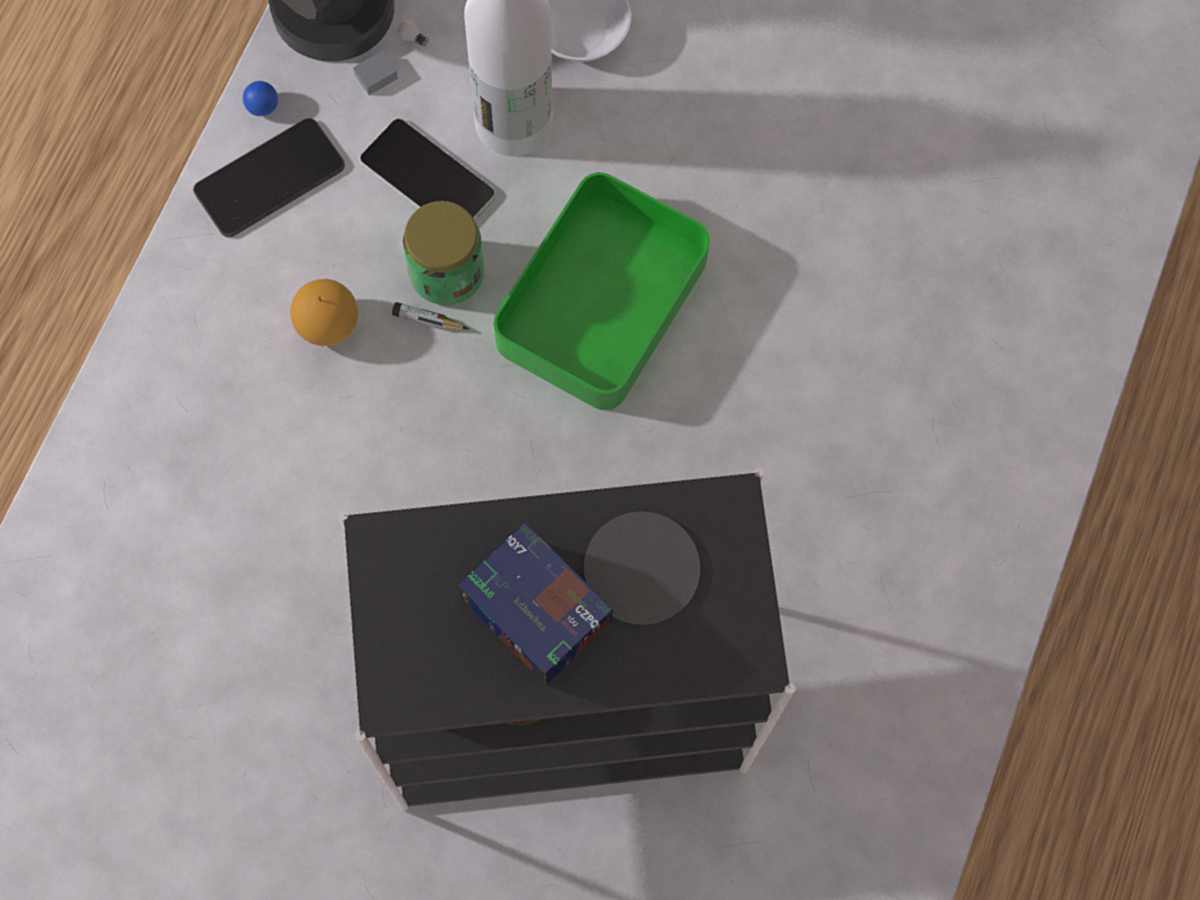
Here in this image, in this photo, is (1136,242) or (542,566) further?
(1136,242)

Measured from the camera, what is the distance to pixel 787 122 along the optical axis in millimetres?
2188

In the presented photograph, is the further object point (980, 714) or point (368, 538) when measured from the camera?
point (980, 714)

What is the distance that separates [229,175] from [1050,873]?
1.532 m

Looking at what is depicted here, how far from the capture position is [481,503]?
1.593 metres

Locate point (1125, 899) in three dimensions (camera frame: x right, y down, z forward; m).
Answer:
(0.752, 0.643, 2.764)

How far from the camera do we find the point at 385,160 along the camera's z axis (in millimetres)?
2157

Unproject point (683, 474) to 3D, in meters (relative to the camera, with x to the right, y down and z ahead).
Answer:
(0.089, 0.026, 2.058)

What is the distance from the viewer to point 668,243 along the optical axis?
7.011 feet

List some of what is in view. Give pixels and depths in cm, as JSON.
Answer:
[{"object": "phone", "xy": [424, 170], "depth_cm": 215.4}]

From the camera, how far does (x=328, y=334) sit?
204.8cm

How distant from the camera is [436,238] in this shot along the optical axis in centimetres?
202.7

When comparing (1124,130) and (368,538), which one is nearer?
(368,538)

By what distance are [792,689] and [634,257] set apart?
28.26 inches

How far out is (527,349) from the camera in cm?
209.6

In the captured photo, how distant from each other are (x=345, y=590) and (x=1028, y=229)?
2.793 ft

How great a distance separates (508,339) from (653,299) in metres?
0.165

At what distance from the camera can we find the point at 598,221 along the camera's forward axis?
84.40 inches
